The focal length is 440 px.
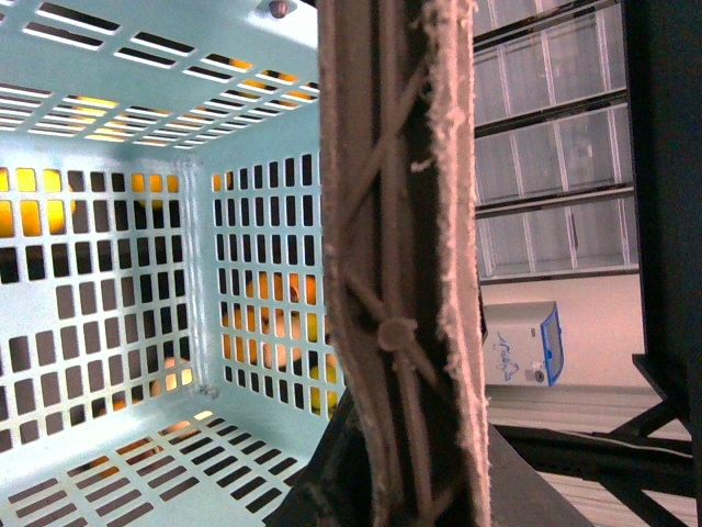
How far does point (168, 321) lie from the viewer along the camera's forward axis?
1.160 feet

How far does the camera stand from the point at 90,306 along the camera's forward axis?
300 millimetres

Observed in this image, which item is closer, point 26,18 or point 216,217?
point 26,18

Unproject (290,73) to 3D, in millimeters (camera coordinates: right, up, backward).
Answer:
(-29, 93, -206)

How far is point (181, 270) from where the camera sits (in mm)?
351

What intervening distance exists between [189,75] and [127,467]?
0.857 feet

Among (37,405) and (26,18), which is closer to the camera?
(26,18)

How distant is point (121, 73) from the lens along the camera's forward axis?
0.19 m

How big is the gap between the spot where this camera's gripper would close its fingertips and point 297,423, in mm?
254

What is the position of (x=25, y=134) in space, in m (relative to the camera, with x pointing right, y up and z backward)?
(-0.202, 0.084, -0.269)

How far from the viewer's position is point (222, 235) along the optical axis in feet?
1.15

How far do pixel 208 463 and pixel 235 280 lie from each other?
0.13 metres

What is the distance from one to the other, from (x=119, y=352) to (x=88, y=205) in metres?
0.11

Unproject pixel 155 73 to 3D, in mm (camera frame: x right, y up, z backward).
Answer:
(-87, 87, -193)

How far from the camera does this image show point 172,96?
223mm

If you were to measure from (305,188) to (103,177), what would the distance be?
0.14 m

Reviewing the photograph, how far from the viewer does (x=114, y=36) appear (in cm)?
16.0

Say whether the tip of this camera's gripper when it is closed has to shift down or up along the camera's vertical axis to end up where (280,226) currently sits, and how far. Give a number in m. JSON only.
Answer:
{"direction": "up", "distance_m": 0.049}

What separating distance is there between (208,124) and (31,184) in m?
0.12

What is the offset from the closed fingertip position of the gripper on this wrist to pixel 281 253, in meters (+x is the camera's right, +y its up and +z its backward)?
(-0.060, 0.030, -0.215)

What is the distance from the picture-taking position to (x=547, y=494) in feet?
0.21

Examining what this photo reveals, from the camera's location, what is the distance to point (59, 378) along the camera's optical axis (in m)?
0.30

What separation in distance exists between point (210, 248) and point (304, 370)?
124 millimetres

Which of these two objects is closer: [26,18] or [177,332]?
[26,18]
